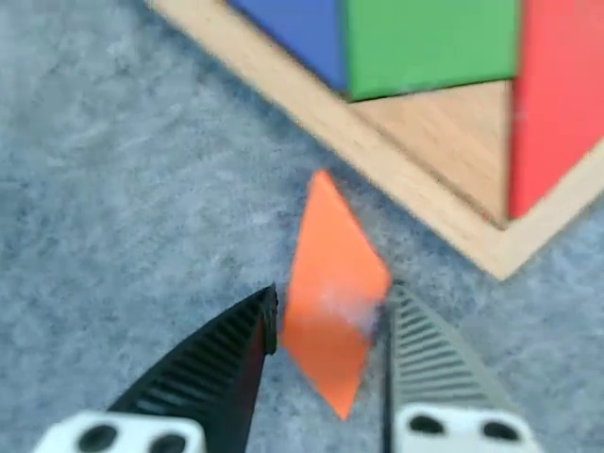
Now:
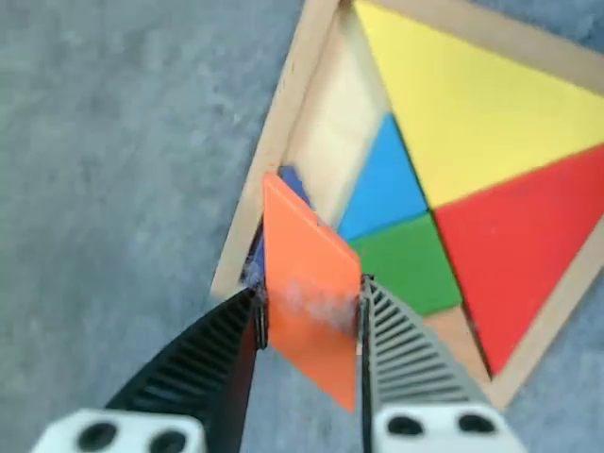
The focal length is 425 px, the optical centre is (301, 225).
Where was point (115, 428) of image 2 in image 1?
on the gripper
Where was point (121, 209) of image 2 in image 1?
out of view
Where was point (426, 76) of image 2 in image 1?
out of view
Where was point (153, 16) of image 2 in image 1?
out of view
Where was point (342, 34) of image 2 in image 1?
out of view
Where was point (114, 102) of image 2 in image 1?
out of view
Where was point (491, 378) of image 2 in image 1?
[507, 224]
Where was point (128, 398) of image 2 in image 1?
on the gripper
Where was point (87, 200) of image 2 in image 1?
out of view
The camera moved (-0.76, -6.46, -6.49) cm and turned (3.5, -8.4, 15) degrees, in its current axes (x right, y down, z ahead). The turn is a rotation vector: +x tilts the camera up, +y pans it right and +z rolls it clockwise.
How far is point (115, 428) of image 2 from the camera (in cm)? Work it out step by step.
Same point in image 1: it moves with the camera, so can't triangulate
Depth by eye ≈ 7.4 cm
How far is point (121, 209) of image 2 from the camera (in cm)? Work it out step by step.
Same point in image 1: out of view, so can't triangulate
Depth by eye ≈ 16.9 cm
